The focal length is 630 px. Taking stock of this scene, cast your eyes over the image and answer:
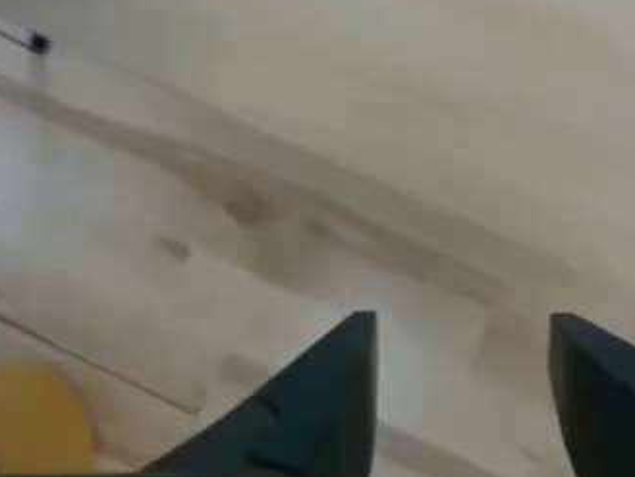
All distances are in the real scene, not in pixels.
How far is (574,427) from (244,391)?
30.4 centimetres

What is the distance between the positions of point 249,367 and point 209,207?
0.097m

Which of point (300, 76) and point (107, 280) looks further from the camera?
point (107, 280)

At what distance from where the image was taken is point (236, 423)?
0.068 meters

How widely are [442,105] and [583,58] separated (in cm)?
5.1

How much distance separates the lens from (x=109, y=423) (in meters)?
0.391

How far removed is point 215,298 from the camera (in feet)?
1.251

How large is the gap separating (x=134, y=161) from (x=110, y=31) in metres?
0.163

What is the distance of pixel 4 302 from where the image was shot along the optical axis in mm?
405

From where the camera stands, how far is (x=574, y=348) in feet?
0.293

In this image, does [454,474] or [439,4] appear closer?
[439,4]

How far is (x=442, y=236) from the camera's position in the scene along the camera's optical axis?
35.8 centimetres

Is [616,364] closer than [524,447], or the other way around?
[616,364]

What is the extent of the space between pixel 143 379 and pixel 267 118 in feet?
0.730

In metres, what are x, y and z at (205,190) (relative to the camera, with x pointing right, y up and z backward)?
(-0.064, 0.028, -0.384)

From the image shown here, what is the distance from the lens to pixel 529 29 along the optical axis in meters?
0.205

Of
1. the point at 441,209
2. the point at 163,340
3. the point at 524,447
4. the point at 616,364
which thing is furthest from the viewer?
the point at 163,340

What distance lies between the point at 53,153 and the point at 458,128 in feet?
0.919

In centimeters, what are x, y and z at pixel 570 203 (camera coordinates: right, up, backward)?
(8.5, 1.2, -20.1)

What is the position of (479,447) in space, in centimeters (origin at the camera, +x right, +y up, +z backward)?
(9.4, -12.1, -35.3)

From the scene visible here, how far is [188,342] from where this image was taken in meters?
0.384

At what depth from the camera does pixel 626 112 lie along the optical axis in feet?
0.651

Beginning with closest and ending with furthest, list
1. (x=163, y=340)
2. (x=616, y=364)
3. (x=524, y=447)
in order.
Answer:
(x=616, y=364)
(x=524, y=447)
(x=163, y=340)
